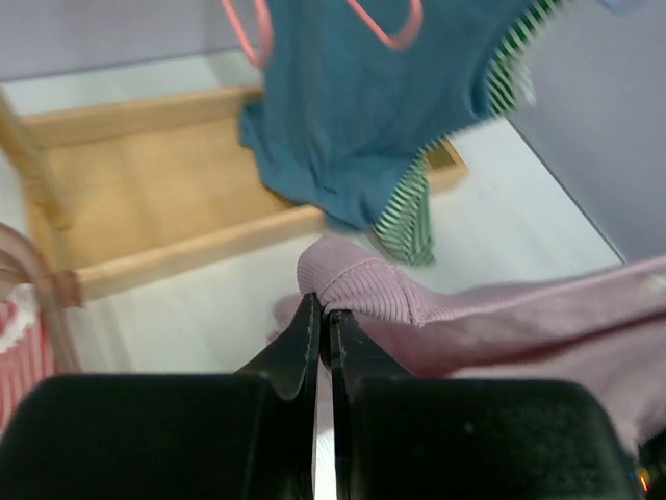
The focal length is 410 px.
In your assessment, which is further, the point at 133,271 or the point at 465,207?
the point at 465,207

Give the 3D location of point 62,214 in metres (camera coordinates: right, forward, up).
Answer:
(-0.310, 0.458, 0.045)

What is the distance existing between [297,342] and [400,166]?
47.2 cm

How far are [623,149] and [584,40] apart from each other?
20.0 centimetres

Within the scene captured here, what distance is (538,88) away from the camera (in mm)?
786

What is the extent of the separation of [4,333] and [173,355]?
0.506 feet

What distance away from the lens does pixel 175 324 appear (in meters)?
0.46

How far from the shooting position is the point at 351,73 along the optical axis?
0.45 meters

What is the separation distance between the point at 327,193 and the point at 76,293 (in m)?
0.30

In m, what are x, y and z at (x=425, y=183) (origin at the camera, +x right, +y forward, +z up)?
(0.128, 0.575, 0.099)

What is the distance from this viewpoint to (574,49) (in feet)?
2.32

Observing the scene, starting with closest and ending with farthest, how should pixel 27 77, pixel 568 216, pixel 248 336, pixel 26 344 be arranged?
pixel 26 344 < pixel 248 336 < pixel 27 77 < pixel 568 216

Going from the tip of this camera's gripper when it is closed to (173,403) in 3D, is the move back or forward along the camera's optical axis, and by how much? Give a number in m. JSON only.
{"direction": "back", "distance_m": 0.117}

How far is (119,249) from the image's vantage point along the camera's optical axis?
0.48 m

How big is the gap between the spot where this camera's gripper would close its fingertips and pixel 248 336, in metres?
0.35

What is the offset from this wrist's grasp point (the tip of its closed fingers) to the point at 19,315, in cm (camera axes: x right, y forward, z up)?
(-26.8, 19.4, -3.3)

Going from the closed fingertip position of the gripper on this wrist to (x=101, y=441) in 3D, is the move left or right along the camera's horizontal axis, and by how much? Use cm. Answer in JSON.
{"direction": "left", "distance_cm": 1.6}

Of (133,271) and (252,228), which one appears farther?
(252,228)

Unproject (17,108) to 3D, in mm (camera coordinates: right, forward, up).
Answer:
(-429, 543, 196)

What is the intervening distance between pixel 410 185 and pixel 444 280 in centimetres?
14.3

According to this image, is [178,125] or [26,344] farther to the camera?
[178,125]

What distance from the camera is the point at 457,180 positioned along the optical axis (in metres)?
0.63

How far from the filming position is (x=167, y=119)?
0.56 meters

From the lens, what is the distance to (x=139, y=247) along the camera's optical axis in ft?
1.60

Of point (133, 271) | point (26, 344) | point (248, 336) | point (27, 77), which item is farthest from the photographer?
point (27, 77)

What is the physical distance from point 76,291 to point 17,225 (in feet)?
0.69

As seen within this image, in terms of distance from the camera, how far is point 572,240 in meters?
0.68
